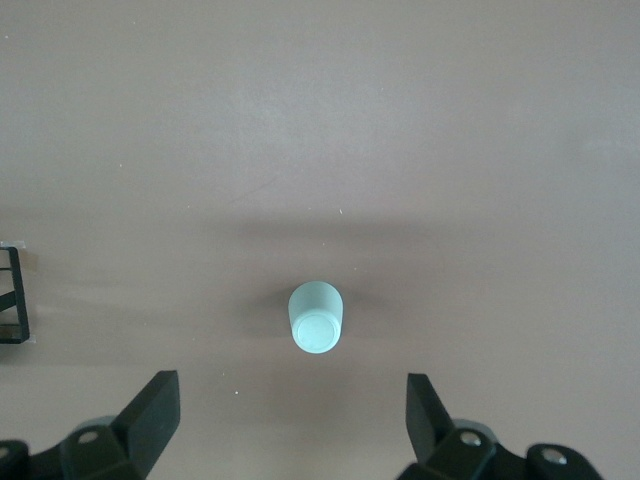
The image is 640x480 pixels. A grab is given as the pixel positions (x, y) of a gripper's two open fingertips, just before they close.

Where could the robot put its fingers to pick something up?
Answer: [[284, 319], [347, 317]]

